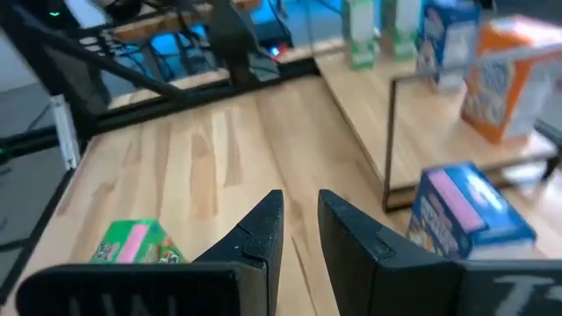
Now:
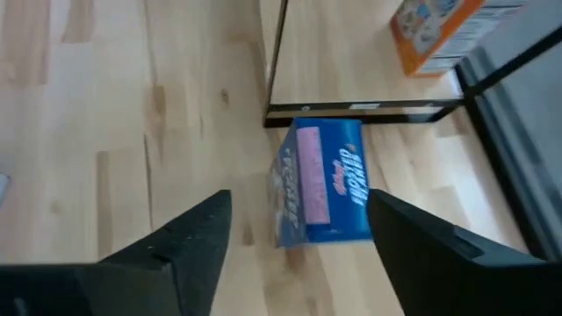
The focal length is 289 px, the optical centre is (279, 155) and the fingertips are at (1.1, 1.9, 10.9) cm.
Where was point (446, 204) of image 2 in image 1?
out of view
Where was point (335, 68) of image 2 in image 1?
[430, 154]
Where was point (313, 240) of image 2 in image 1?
[478, 242]
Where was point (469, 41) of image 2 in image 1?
[535, 102]
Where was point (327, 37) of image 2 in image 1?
[415, 137]
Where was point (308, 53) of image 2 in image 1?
[405, 150]
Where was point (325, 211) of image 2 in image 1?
[476, 217]
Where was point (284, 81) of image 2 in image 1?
[397, 168]
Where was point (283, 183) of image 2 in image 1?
[427, 231]
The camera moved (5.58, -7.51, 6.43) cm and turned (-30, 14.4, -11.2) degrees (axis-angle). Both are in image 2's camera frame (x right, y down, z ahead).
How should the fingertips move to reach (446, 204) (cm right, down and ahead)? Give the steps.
Same point in image 1: out of view, so can't triangulate
Depth by eye: about 29.8 cm
Right of the camera: about 17.4 cm
Down from the camera: about 5.0 cm
From the fingertips = (right, down, depth) - fingertips = (17.4, 5.0, 29.8) - (1.1, 1.9, 10.9) = (16.3, 3.1, 18.9) cm
Between the fingers? no
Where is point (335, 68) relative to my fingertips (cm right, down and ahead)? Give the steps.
Same point in image 1: (430, 154)
Lens distortion: small
With the camera's turn undone = (430, 154) rotated by (30, -14.4, 11.2) degrees = (370, 21)
Shift in y = 21 - 68 = -47 px
Pixels from centre = 21 - 155 = -134 px
Depth = (focal length * move down - pixels from centre * move ahead) / shift = (289 * (-7.51) - (-134) * 6.43) / (-47) = (-2170.39 - (-861.62)) / (-47) = -1308.77 / (-47) = 27.8 cm
Right of the camera = (x - centre x) * depth / focal length = (335 - 279) * 27.8 / 289 = 5.4 cm
Down from the camera = (y - centre y) * depth / focal length = (68 - 155) * 27.8 / 289 = -8.4 cm
From the fingertips = (right, down, depth) - fingertips = (5.4, -8.4, 27.8) - (1.1, 1.9, 10.9) = (4.3, -10.3, 16.9) cm
Between the fingers? no
